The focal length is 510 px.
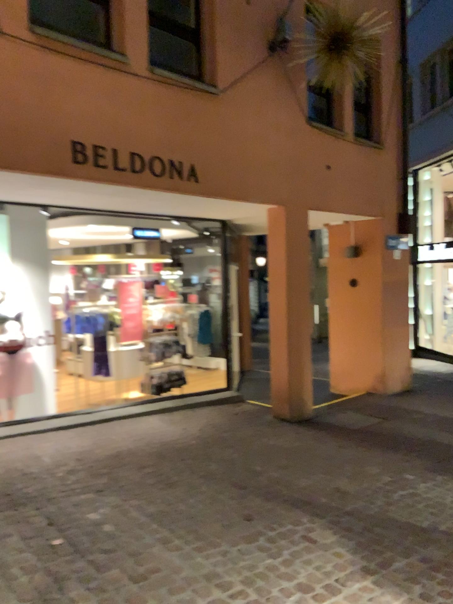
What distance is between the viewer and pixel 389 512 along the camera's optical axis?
11.8 feet

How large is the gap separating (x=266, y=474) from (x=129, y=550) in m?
1.60

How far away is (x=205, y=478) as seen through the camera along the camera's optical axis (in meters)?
4.02

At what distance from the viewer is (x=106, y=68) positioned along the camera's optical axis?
419cm

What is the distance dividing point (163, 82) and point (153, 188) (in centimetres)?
100

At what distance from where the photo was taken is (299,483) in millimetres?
4047

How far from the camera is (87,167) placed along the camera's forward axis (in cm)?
408

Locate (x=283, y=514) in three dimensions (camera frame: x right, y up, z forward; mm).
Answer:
(392, -1491, 3449)

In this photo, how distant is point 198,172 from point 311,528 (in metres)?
3.24

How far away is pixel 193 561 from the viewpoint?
110 inches

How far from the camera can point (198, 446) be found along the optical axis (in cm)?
488

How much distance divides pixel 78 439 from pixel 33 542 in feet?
6.69

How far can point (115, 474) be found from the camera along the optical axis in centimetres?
402

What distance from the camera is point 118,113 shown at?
427cm

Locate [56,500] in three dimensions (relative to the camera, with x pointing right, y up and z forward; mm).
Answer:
(-1161, -1408, 3482)

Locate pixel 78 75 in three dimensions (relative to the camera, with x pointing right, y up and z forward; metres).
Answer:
(-1.17, 1.74, 4.00)

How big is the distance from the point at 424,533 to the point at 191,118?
3.97m
